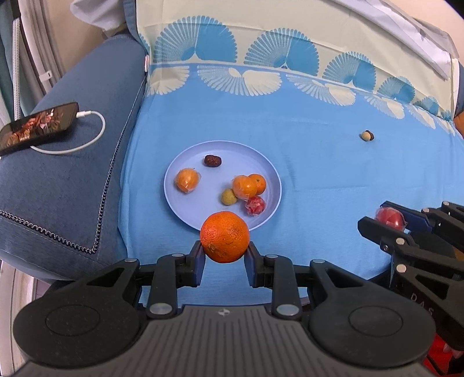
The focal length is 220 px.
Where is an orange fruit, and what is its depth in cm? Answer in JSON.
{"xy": [224, 235], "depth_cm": 13.1}
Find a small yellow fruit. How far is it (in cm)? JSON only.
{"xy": [228, 198], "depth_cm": 34.9}
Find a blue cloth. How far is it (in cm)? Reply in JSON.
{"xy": [335, 177], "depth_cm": 41.8}
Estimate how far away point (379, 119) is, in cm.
58.3
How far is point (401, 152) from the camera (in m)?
0.497
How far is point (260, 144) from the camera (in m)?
0.461
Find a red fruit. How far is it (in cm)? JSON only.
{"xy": [255, 206], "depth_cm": 33.7}
